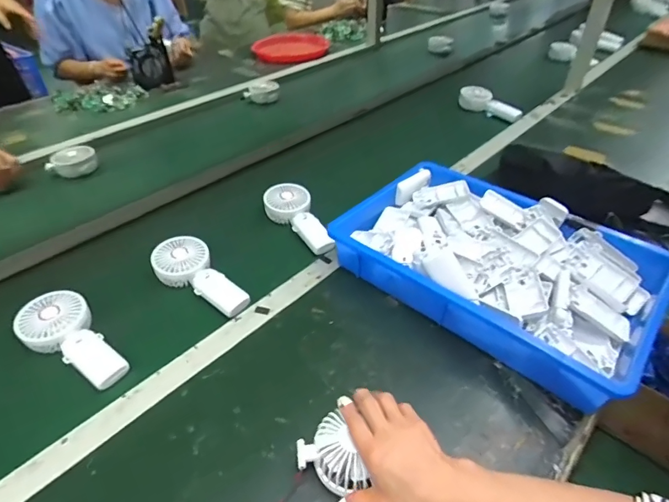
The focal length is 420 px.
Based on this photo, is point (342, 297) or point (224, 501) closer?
point (224, 501)

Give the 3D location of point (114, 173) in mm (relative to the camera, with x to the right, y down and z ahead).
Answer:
(-572, -202, 1084)

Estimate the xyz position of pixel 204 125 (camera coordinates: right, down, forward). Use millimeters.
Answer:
(-392, -378, 1252)

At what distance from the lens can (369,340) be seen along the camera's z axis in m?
0.58

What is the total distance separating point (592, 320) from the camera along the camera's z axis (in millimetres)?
548

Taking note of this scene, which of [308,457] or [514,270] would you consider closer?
[308,457]

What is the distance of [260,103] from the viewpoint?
1.24 metres

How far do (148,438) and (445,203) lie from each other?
569 mm

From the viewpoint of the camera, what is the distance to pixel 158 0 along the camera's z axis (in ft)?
4.99

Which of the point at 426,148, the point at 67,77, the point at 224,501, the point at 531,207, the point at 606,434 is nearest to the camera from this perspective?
the point at 224,501

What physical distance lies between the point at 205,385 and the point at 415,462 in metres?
0.28

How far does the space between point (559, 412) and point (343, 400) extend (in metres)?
0.27

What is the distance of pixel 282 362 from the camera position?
559 millimetres

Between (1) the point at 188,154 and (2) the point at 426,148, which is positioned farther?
(1) the point at 188,154

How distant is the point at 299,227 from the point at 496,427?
0.44m

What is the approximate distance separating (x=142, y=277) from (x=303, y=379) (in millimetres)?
382

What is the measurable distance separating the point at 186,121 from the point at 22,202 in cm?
47.5

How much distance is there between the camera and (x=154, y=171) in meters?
1.18

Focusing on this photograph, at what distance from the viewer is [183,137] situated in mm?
1227

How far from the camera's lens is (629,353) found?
53.0 centimetres

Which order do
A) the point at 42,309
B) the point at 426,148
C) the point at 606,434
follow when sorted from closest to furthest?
the point at 42,309
the point at 426,148
the point at 606,434

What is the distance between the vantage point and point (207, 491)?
1.444ft

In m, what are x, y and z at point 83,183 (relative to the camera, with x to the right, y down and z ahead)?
(-0.611, -0.163, 1.013)
